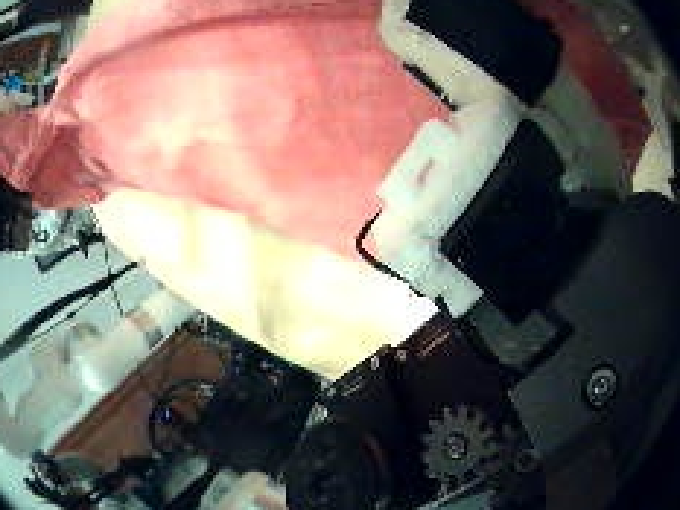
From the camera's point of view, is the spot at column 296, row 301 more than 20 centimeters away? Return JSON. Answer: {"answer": true}
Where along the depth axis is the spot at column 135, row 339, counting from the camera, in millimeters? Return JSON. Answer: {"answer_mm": 312}
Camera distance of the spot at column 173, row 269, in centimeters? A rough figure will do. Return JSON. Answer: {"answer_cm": 36}
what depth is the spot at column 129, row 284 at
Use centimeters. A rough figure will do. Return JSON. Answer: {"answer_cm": 155}
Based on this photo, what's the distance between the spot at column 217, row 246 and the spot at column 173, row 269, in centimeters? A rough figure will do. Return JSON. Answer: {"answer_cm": 17}
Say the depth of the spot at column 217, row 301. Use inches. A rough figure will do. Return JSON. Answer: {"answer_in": 14}
